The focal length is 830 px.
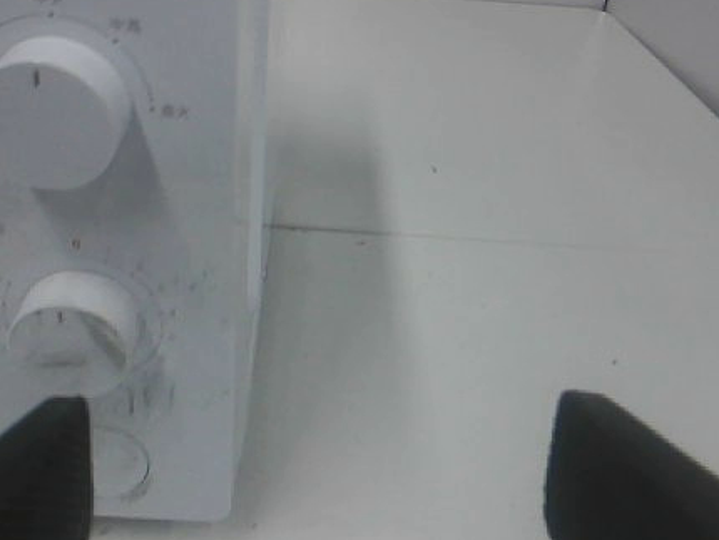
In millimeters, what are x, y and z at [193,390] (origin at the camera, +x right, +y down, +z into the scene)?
(-55, 40, 278)

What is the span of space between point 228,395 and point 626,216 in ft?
1.299

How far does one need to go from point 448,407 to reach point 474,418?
13mm

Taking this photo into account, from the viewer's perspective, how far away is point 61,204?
0.778 ft

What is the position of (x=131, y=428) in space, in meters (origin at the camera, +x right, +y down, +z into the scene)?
(-0.078, 0.054, 0.286)

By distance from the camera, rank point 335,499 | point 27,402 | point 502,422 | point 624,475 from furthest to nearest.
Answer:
point 502,422
point 335,499
point 27,402
point 624,475

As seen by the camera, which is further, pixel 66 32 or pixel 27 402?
pixel 27 402

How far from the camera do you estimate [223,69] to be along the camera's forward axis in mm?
218

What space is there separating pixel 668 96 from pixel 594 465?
0.784 m

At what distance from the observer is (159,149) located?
229 mm

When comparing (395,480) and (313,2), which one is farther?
(313,2)

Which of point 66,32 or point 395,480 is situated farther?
point 395,480

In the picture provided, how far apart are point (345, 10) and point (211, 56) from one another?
80.3 cm

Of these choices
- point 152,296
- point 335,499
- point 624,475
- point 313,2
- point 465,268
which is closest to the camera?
point 624,475

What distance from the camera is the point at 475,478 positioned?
0.371 meters

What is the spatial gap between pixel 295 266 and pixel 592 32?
2.097 ft

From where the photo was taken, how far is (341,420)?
392 mm

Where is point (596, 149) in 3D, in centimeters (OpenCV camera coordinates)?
(19.3, -9.9, 69.0)

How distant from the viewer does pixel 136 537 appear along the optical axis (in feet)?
1.069

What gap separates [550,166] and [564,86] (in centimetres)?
19.6

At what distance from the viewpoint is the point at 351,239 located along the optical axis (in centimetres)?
53.2

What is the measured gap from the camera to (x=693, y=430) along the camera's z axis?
0.413 metres

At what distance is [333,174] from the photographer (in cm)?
60.8
